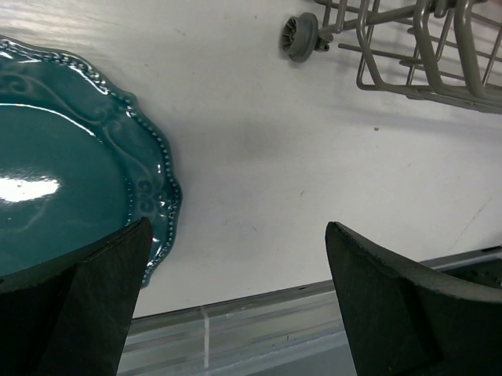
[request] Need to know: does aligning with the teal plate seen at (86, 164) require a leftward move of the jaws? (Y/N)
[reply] Y
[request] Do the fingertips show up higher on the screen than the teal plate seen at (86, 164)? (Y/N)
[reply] N.
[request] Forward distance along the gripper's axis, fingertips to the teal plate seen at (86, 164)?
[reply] About 69 millimeters.
